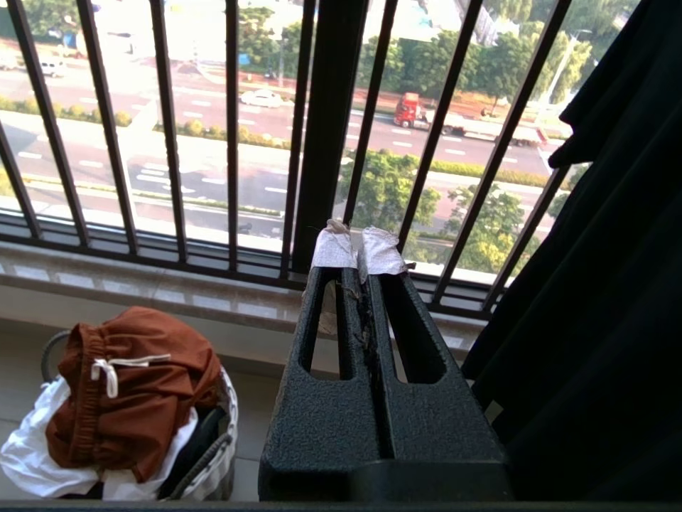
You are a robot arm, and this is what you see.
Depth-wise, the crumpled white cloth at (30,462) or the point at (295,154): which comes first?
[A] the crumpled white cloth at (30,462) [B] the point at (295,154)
A
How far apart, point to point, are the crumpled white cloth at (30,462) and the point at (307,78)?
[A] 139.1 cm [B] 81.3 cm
B
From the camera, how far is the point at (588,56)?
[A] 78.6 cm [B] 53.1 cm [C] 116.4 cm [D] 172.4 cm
A
